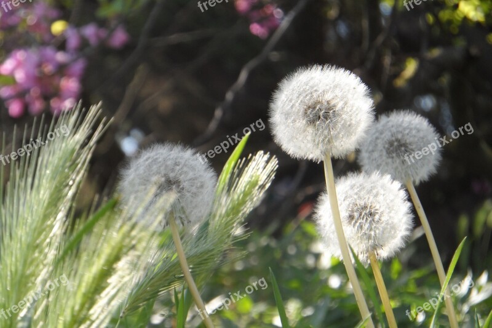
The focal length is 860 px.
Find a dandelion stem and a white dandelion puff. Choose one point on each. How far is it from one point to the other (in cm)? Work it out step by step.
Dandelion stem: at (382, 290), depth ≈ 36.4 cm
White dandelion puff: at (321, 112), depth ≈ 37.2 cm
Gap across the image ≈ 8.0 cm
Depth gap = 37.2 - 36.4 = 0.8 cm
Straight-line distance = √(gap across the image² + depth gap²) = √(8.0² + 0.8²) = 8.0 cm
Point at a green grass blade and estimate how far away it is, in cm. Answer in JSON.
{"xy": [447, 280], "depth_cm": 35.8}
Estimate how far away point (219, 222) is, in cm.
36.7
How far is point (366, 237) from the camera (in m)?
0.38
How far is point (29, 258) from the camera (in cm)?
29.8
